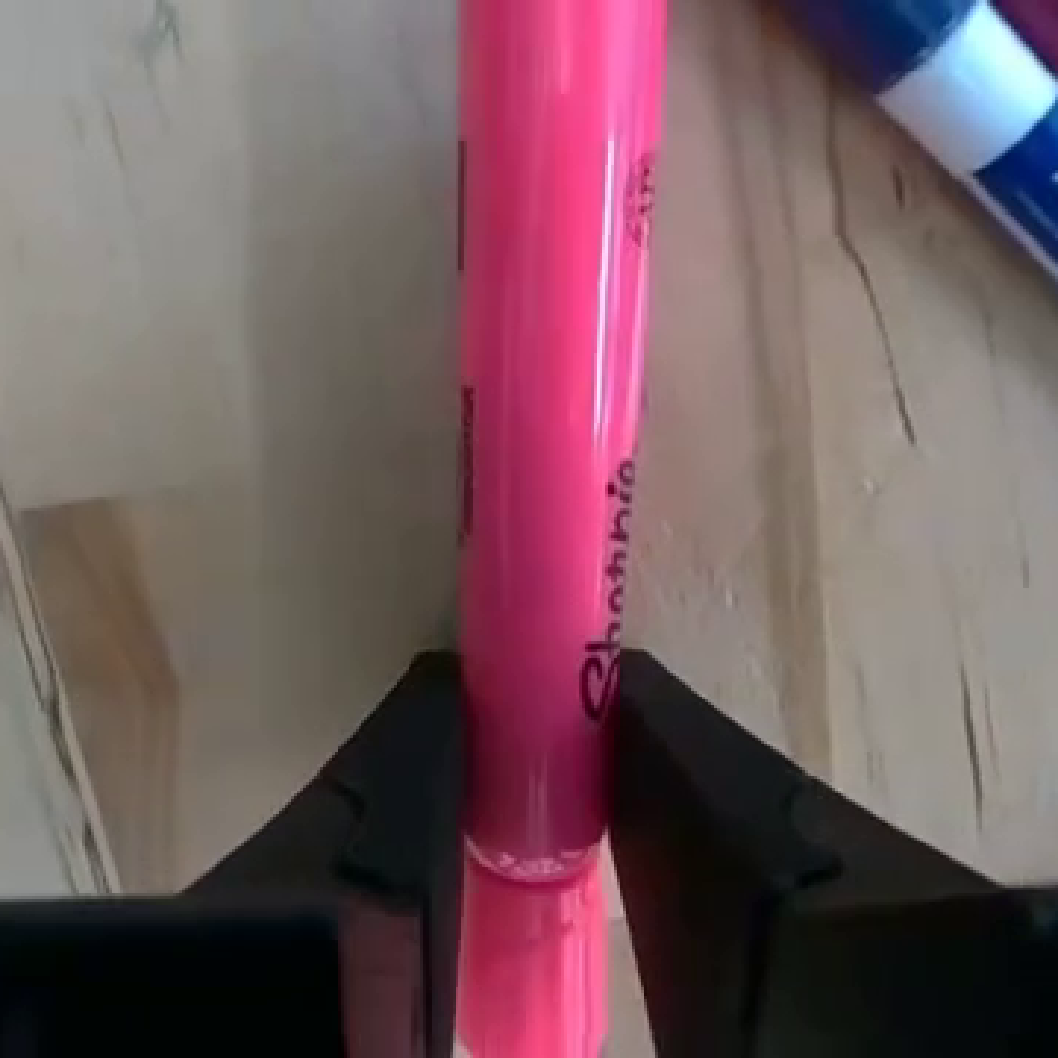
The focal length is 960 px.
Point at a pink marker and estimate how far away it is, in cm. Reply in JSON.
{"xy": [559, 86], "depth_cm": 7.2}
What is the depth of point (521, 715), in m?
0.086
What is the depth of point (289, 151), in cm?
8.1
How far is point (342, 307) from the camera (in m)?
0.085
